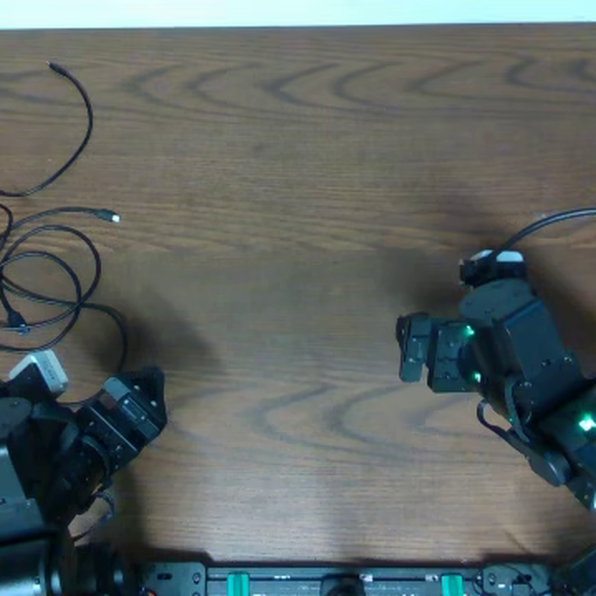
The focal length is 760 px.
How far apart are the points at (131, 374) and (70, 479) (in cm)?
11.2
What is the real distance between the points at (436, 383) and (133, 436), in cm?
27.8
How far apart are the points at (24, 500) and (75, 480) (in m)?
0.074
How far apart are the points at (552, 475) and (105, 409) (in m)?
0.369
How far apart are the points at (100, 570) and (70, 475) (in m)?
0.121
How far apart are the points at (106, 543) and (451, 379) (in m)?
0.358
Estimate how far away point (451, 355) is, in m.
0.687
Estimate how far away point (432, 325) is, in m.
0.697
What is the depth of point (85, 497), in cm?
64.0
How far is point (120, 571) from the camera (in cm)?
70.4
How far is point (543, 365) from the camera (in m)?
0.563
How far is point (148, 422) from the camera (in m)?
0.670
